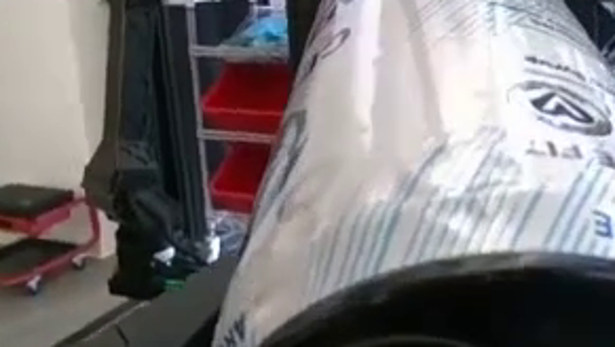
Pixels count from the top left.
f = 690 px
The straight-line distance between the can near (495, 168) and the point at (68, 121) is 327.7cm.
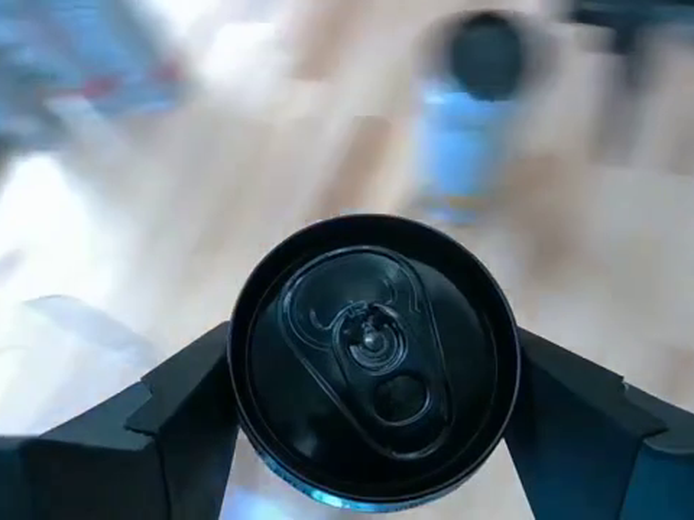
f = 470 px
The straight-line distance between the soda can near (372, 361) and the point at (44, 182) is 46.0cm.
